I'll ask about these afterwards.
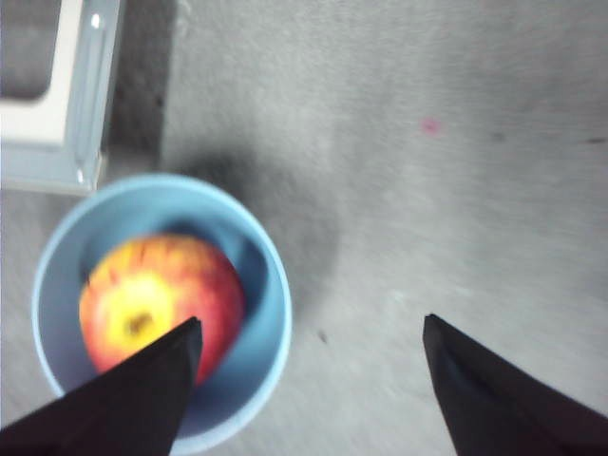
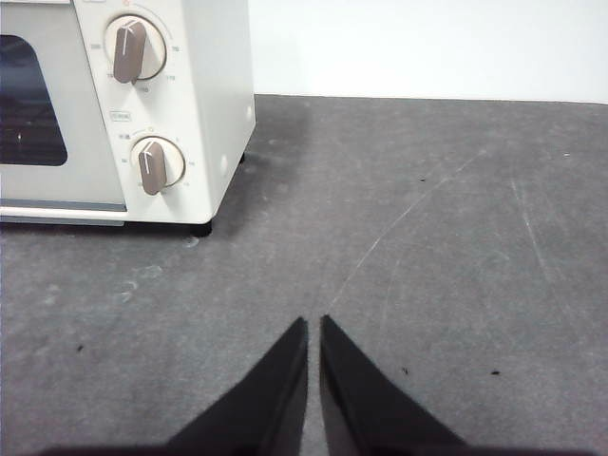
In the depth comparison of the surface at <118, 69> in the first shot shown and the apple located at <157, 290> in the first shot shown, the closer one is the apple located at <157, 290> in the first shot shown.
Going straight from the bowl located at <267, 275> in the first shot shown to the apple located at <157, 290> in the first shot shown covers 6.1 centimeters.
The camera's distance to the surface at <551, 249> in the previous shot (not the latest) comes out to 23.5 centimeters.
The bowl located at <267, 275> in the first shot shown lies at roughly 22.7 centimeters from the camera.
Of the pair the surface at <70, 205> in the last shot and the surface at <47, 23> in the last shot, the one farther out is the surface at <70, 205> in the last shot.
